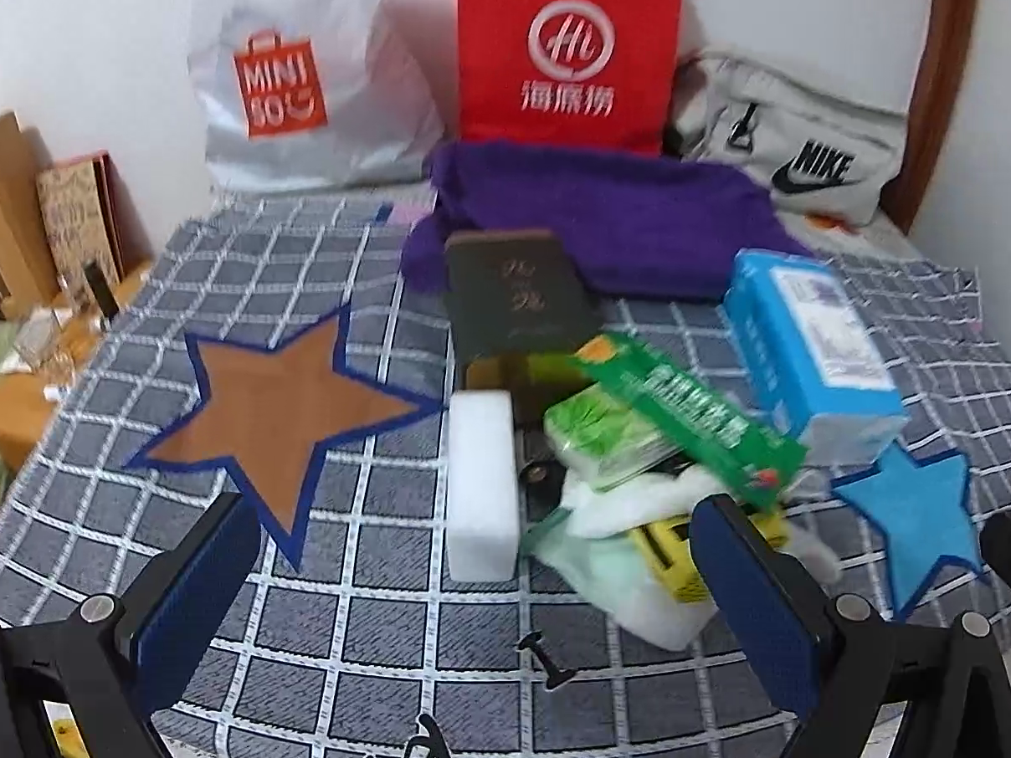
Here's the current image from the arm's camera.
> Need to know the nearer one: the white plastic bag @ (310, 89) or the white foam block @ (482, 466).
The white foam block
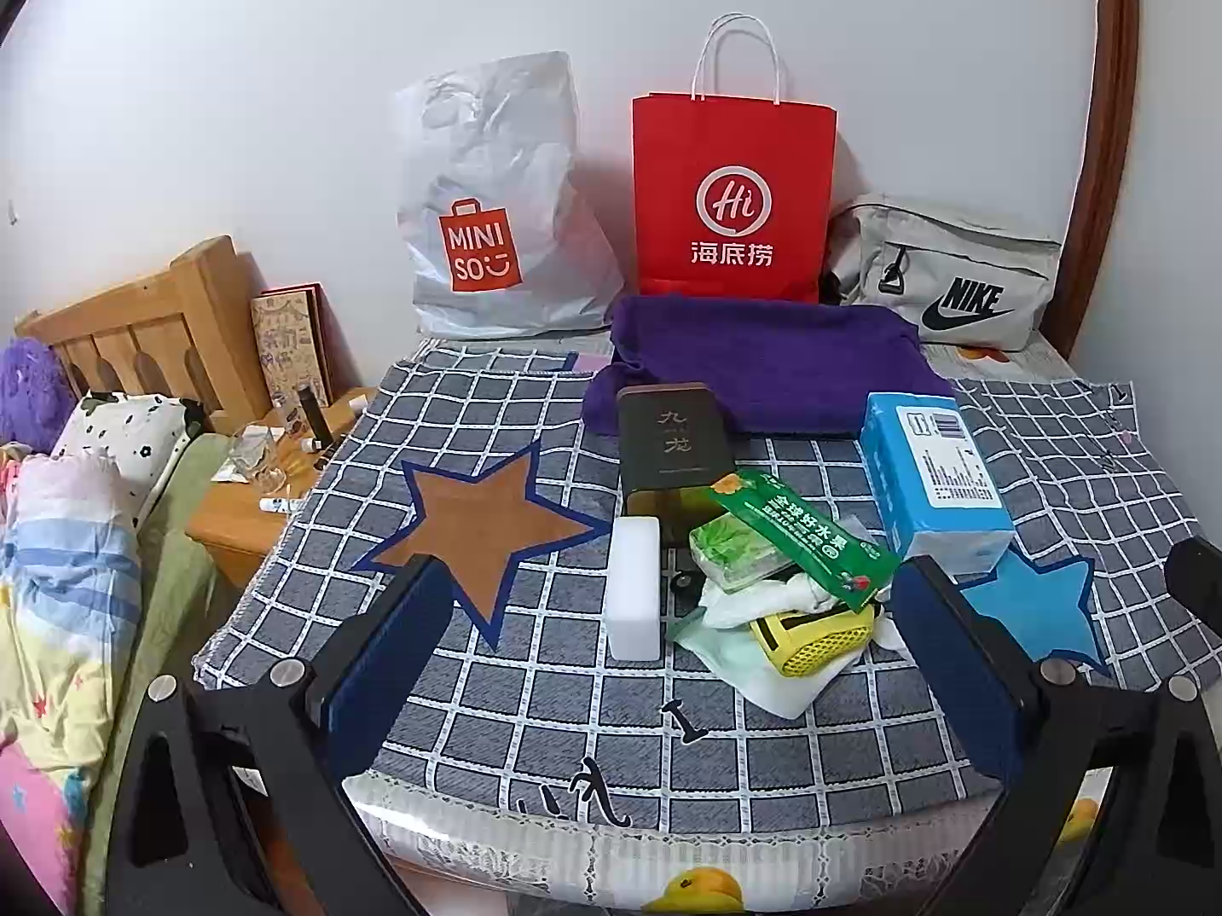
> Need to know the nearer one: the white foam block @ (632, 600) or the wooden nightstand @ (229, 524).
The white foam block
